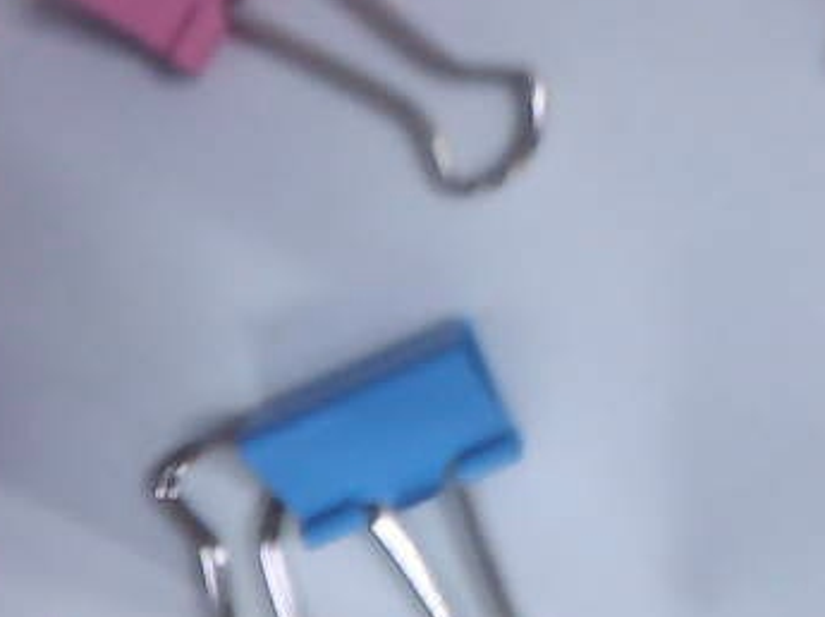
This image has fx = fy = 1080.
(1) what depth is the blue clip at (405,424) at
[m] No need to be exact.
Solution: 0.11
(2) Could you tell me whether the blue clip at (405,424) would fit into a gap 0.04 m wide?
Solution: yep
